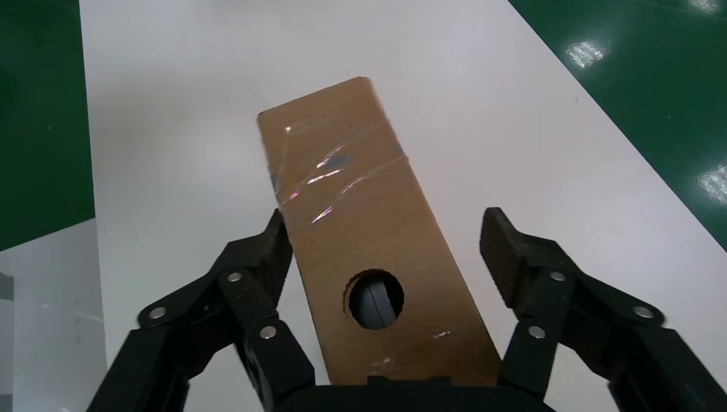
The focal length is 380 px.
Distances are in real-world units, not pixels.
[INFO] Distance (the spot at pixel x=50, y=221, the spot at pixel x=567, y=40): 73.7 in
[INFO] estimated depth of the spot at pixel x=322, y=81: 18.8 in
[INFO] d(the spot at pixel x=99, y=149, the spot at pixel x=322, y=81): 11.4 in
